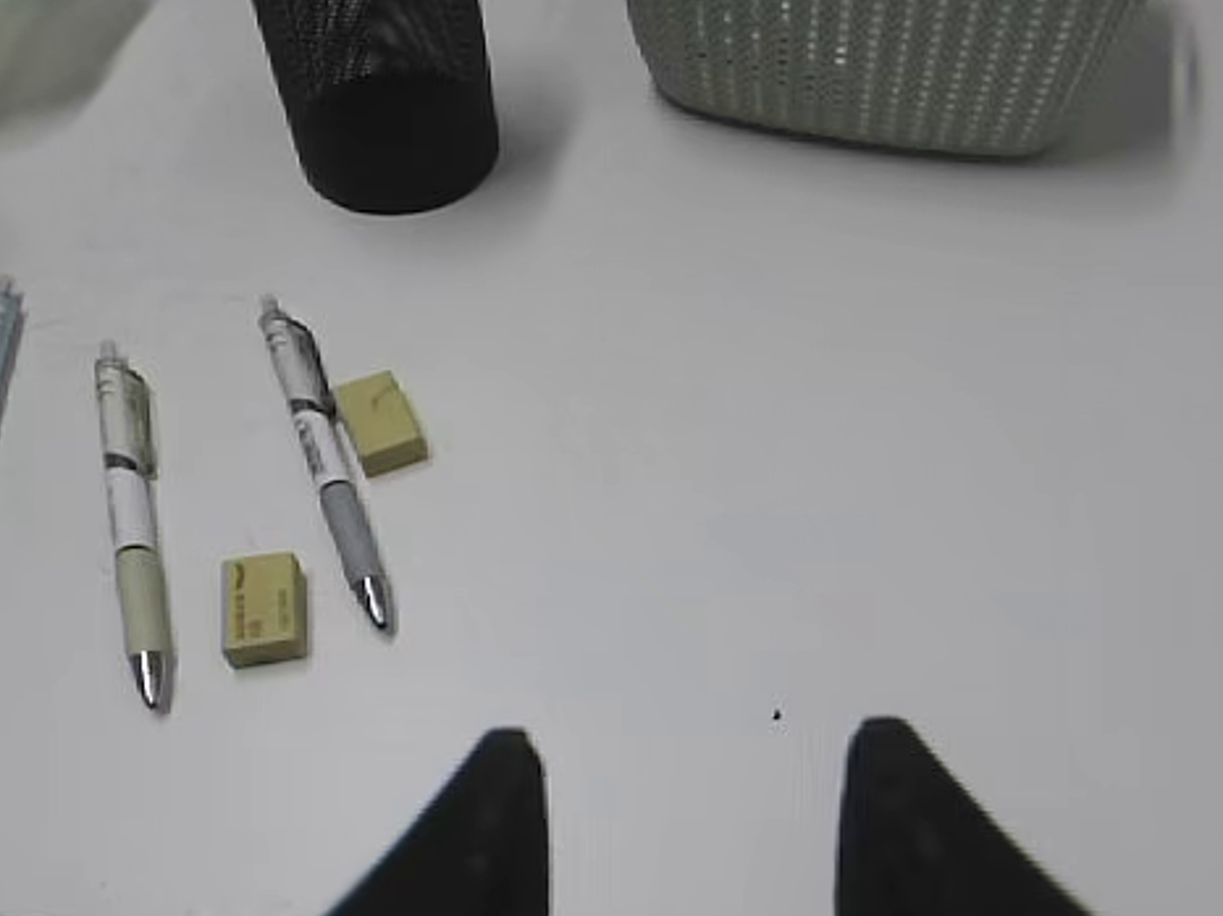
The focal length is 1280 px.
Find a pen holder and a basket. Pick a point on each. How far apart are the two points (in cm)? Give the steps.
Pen holder: pixel (381, 64), depth ~ 43.3 cm
Basket: pixel (977, 69), depth ~ 46.0 cm
Offset in the image plane ~ 20.5 cm
Depth offset = 46.0 - 43.3 = 2.7 cm
Total distance = sqrt(offset in the image plane**2 + depth offset**2) = sqrt(20.5**2 + 2.7**2) = 20.7 cm
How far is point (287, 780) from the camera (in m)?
0.348
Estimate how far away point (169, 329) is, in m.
0.441
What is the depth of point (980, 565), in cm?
38.8
